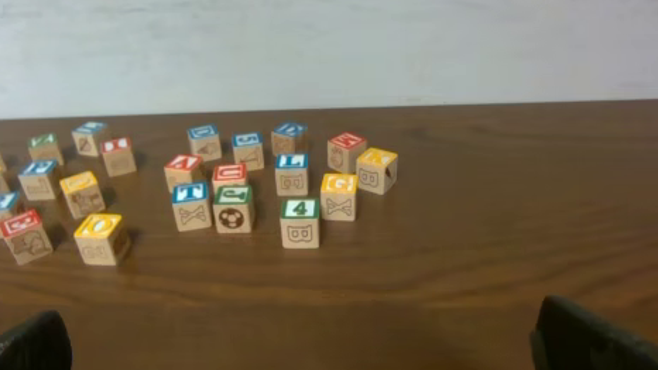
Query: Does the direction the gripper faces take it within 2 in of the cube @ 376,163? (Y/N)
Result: N
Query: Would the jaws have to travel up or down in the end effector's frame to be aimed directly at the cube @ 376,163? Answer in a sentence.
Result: For pointing at the cube @ 376,163, the required vertical shift in the end effector's frame is down.
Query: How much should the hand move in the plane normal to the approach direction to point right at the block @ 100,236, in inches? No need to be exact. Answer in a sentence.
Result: To center the block @ 100,236 on the tool axis, the gripper moves 6 in left and 5 in down.
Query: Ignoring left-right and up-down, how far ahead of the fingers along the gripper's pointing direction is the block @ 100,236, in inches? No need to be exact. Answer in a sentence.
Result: The forward distance from the fingertips along the approach axis to the block @ 100,236 is 9 in.
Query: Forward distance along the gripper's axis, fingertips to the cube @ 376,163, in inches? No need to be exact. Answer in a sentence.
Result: Only counting the approach direction, the cube @ 376,163 is forward of the fingertip plane by 13 in.
